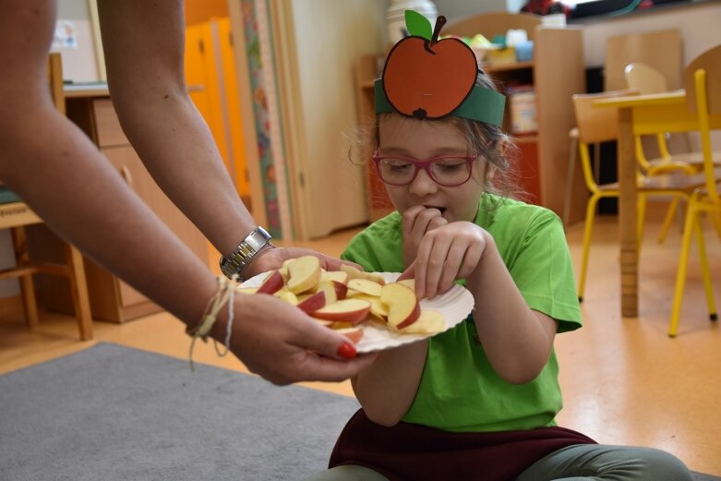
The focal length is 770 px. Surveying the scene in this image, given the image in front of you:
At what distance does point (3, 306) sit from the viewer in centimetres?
312

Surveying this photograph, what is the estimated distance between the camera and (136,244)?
0.69 meters

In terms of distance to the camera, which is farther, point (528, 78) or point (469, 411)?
point (528, 78)

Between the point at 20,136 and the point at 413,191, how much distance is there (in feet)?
1.65

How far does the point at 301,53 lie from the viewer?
4.12 m

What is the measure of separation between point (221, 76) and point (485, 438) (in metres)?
5.05

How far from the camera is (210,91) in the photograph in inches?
228

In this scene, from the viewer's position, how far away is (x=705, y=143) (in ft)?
6.87

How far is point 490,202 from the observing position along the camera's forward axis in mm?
1128

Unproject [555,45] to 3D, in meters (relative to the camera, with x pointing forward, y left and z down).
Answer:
(3.89, -0.99, -0.99)

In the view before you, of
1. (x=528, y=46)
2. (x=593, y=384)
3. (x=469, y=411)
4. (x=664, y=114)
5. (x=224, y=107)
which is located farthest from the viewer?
(x=224, y=107)

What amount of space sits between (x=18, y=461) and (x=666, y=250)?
2586 millimetres

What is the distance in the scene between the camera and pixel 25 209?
2471mm

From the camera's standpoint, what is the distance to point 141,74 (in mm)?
1028

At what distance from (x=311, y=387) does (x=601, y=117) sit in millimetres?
1679

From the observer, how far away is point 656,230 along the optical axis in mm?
3682

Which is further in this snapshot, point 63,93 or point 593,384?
point 63,93

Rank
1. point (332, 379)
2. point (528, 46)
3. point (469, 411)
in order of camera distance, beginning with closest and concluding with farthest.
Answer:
point (332, 379) → point (469, 411) → point (528, 46)

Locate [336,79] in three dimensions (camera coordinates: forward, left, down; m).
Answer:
(4.35, 0.14, -0.91)

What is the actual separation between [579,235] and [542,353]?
290 cm

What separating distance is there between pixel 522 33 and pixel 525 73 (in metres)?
0.26

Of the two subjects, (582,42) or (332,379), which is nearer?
(332,379)

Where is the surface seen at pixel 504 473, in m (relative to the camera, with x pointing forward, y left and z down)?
(1.00, -0.19, 0.30)
